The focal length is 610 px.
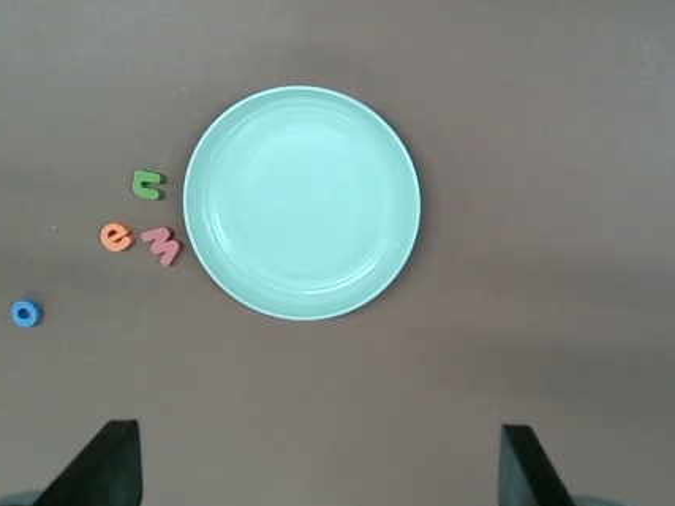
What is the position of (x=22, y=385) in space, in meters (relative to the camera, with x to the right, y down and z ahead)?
(-0.302, 0.126, 0.607)

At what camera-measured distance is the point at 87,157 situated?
54.6 cm

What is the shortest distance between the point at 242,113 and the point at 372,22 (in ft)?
0.43

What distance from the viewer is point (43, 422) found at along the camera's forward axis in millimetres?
615

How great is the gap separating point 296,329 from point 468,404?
17.3cm

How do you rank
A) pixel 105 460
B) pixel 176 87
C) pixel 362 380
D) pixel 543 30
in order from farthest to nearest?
pixel 362 380
pixel 176 87
pixel 543 30
pixel 105 460

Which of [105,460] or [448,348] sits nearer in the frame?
[105,460]

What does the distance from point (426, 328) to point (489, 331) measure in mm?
57

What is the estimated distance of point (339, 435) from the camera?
58.7 cm

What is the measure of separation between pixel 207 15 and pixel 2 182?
242 millimetres

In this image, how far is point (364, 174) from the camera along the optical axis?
0.52 metres

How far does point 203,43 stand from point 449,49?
0.21m

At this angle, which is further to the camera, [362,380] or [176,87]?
[362,380]

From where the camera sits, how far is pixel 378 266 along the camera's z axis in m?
0.53

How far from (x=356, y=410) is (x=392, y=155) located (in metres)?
0.24

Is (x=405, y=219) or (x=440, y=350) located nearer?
(x=405, y=219)

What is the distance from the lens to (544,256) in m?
0.53

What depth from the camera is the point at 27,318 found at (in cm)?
58.6

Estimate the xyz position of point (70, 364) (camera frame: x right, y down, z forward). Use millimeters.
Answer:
(-252, 105, 597)

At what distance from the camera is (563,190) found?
1.681 ft

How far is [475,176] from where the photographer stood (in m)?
0.52

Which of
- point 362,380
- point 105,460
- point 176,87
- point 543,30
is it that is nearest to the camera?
point 105,460

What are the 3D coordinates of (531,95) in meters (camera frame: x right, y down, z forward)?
(0.162, -0.131, 0.496)
